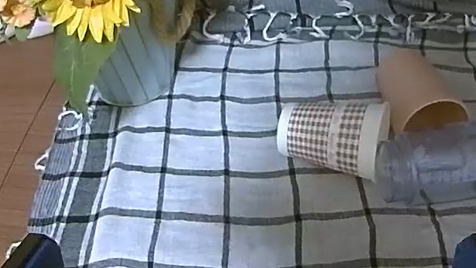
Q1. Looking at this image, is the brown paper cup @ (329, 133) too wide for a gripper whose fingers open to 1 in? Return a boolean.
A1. True

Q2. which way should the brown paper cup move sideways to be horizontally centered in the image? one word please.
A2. Left.

